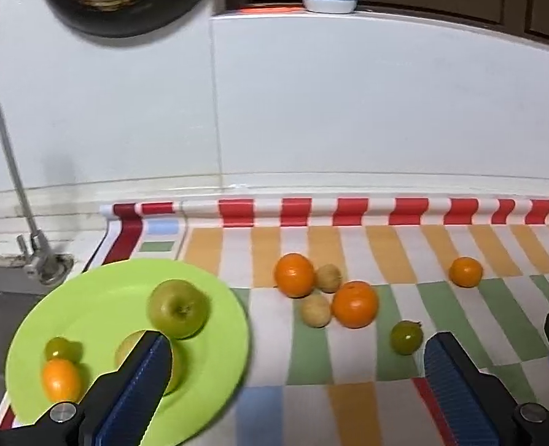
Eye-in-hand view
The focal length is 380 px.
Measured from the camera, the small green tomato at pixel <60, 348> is 26.6 centimeters away.
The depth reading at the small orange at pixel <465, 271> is 34.8 centimeters.
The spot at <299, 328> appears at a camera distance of 32.3 centimeters.
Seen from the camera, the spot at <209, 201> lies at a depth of 44.2 centimeters.
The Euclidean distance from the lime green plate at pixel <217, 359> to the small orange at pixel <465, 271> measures 25.6 centimeters.
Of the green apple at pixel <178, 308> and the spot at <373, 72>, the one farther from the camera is the spot at <373, 72>.
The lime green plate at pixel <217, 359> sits 27.9 centimeters from the camera.
